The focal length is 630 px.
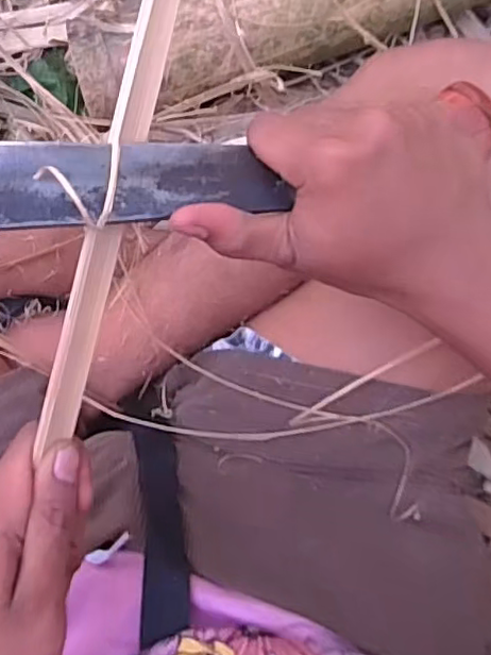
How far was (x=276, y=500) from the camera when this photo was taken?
43.7 centimetres

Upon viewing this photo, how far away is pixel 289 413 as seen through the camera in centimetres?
43.5

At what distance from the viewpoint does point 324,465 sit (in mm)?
442

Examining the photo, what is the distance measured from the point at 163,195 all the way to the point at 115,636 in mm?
234

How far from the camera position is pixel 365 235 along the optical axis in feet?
0.92

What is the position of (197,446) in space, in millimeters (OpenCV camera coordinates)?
(-37, 73, 459)

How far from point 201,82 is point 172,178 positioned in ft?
1.03

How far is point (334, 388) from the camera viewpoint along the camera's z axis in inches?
16.79

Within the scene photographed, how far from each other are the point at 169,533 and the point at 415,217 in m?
0.23

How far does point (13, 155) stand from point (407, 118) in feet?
0.56

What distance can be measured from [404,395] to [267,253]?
0.581 feet

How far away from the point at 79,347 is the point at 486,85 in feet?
0.98

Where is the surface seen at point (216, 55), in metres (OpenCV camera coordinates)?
(-0.024, -0.243, 0.530)

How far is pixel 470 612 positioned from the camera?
476 millimetres

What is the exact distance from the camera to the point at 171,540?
39.4cm

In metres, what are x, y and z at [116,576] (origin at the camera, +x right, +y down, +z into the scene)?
(-0.074, 0.127, 0.378)

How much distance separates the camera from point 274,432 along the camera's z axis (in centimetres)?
44.1

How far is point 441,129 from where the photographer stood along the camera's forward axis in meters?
0.29
